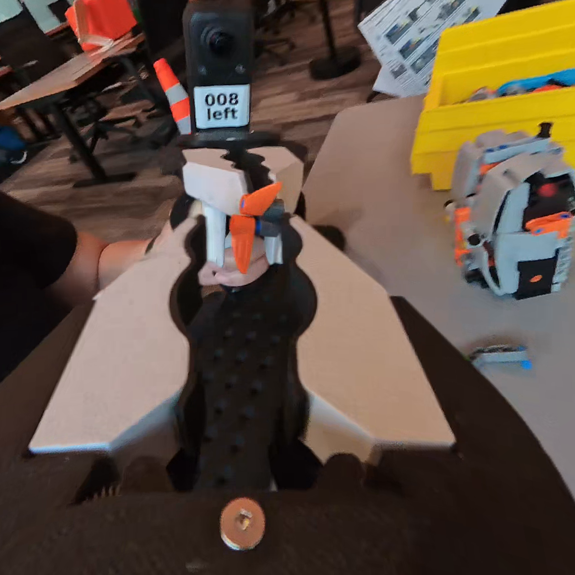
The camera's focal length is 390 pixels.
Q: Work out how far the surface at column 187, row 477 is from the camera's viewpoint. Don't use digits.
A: twenty-seven centimetres
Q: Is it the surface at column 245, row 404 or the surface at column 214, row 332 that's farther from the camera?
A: the surface at column 214, row 332
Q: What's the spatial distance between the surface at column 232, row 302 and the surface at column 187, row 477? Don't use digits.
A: sixteen centimetres
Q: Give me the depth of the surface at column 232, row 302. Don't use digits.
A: thirty-eight centimetres
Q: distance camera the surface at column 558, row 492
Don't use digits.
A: six centimetres
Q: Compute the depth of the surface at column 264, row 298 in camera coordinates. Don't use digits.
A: thirty-seven centimetres
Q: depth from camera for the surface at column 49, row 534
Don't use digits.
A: five centimetres
